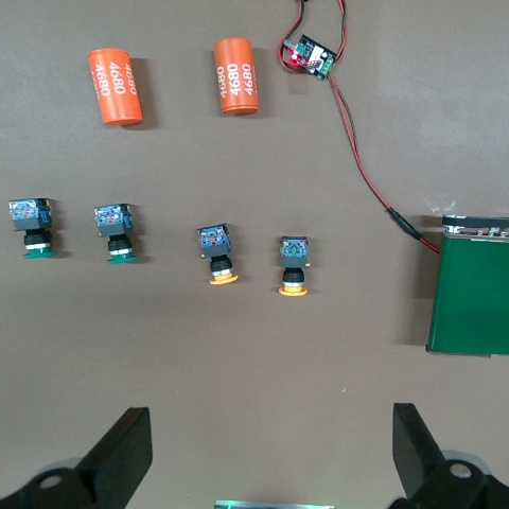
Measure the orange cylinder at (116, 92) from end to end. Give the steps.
Actual size ≈ 8.5 cm
Endpoints: (107, 49), (124, 124)
Apparent size = √((124 − 107)² + (124 − 49)²) = 77 px
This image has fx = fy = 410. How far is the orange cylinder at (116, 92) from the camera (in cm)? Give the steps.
Depth = focal length × actual size ÷ apparent size = 410 × 8.5 ÷ 77 = 45.3 cm
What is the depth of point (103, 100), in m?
0.486
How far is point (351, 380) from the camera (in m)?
0.612
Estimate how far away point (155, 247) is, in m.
0.567
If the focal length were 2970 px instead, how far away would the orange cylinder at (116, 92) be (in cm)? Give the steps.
Depth = focal length × actual size ÷ apparent size = 2970 × 8.5 ÷ 77 = 327.9 cm
